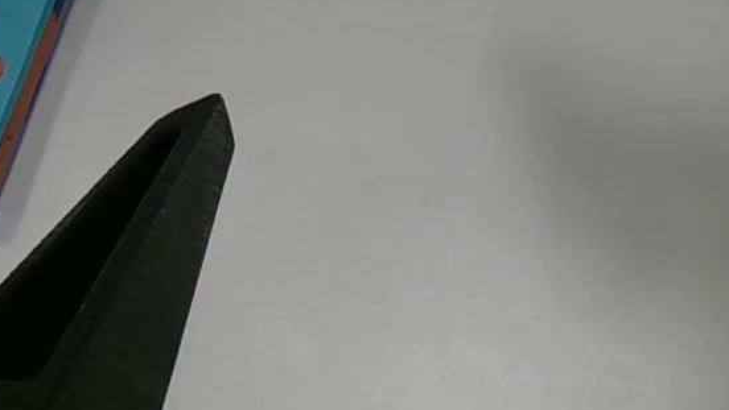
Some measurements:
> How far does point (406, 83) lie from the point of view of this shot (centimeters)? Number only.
25.4
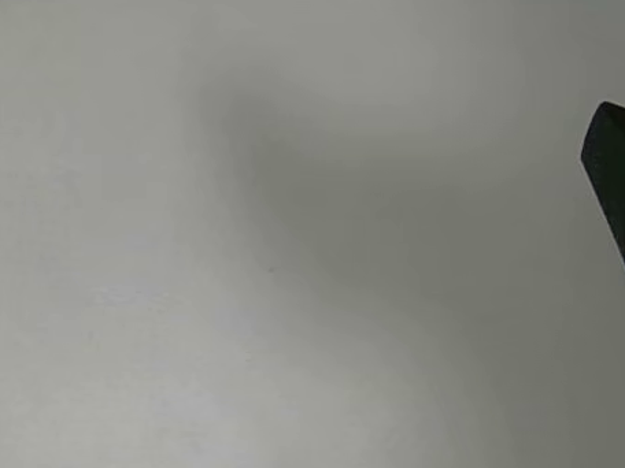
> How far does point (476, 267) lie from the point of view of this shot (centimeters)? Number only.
25.4
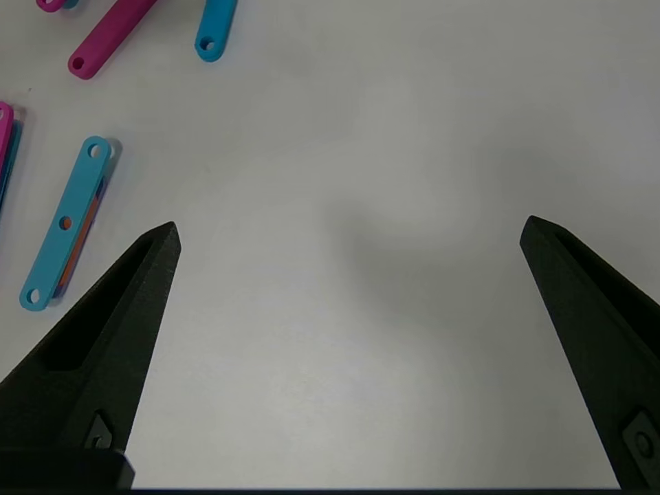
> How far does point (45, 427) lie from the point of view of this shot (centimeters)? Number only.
6.5
